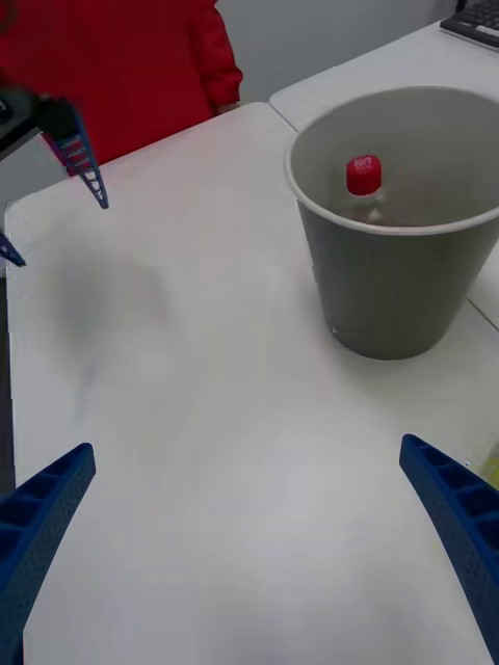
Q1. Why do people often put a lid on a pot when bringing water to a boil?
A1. A lid traps heat, so the water boils sooner.

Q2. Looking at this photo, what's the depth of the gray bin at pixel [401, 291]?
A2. Approx. 357 millimetres

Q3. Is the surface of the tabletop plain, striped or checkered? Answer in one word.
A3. Plain

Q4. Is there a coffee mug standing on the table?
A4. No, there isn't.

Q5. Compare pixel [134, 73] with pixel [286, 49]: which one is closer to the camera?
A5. Pixel [134, 73]

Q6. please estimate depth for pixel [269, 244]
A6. Approx. 633 millimetres

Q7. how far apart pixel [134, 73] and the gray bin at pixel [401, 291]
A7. Approx. 738 millimetres

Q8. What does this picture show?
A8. A gray bin holding a bottle with a red cap stands on a white table, with blue gripper fingers at the edges and someone in red behind the table.

